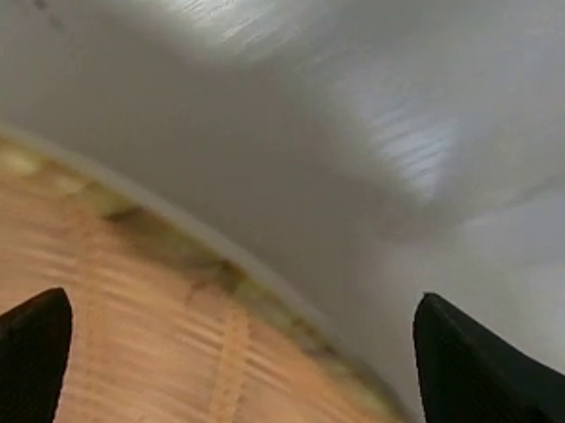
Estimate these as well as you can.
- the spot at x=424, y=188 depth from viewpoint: 15.6 cm
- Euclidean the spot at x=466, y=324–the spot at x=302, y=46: 6.1 cm
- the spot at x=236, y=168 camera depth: 16.4 cm
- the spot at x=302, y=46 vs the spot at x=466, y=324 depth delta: 2.2 cm
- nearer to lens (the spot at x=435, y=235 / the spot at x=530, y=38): the spot at x=530, y=38
